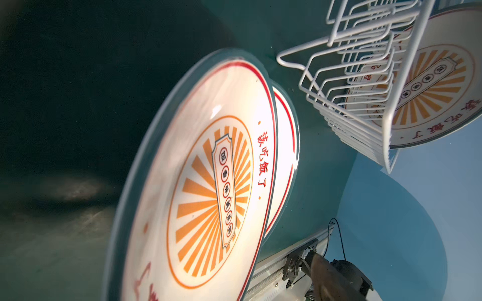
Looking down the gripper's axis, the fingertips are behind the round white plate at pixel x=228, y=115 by 72 mm.
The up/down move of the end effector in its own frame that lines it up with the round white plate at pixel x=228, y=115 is 63 mm up.
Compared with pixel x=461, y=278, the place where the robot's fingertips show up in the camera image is higher.
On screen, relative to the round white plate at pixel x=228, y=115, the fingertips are lower.
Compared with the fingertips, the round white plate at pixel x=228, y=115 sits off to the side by 5 mm left.
